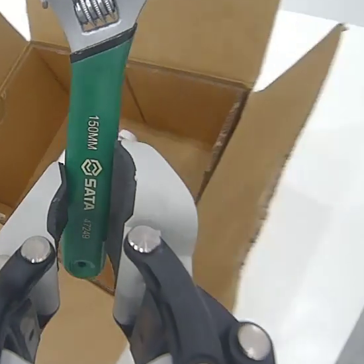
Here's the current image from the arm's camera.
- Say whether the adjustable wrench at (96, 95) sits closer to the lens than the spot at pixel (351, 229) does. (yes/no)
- yes
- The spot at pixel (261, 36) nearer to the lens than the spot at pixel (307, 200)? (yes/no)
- yes
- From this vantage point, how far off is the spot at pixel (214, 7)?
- By my estimate, the spot at pixel (214, 7) is 0.299 metres from the camera.
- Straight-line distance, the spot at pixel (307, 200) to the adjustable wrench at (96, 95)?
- The Euclidean distance from the spot at pixel (307, 200) to the adjustable wrench at (96, 95) measures 0.396 metres.
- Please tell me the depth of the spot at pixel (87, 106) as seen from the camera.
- The estimated depth of the spot at pixel (87, 106) from the camera is 0.106 metres.
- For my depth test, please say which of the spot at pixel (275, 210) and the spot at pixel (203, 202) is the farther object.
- Given the spot at pixel (275, 210) and the spot at pixel (203, 202), the farther one from the lens is the spot at pixel (275, 210).
